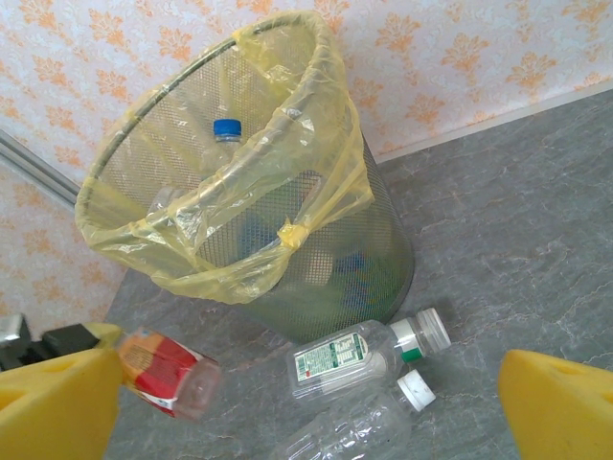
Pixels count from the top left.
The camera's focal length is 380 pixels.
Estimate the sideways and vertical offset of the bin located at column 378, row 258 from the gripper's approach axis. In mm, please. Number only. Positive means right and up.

[68, -119]

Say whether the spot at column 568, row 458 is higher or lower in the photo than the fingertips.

lower

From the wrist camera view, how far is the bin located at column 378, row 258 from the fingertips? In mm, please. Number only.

288

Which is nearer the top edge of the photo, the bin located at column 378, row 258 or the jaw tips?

the bin located at column 378, row 258

